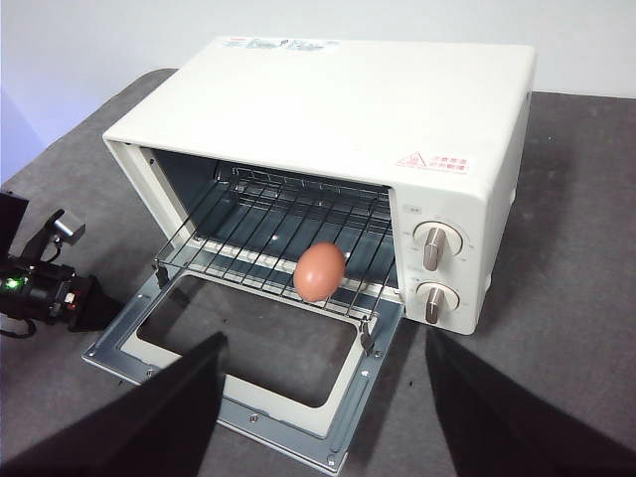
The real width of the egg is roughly 1.8 inches.
